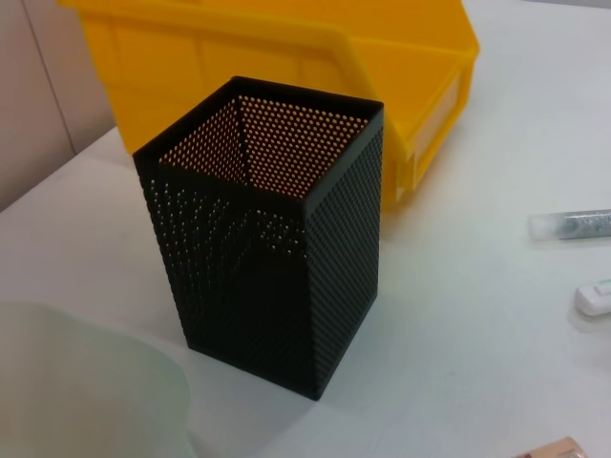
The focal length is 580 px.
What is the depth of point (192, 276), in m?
0.239
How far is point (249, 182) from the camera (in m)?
0.287
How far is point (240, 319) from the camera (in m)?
0.242
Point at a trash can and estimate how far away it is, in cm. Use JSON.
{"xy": [285, 48], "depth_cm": 28.5}
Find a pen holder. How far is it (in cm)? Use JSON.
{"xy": [267, 257], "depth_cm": 20.8}
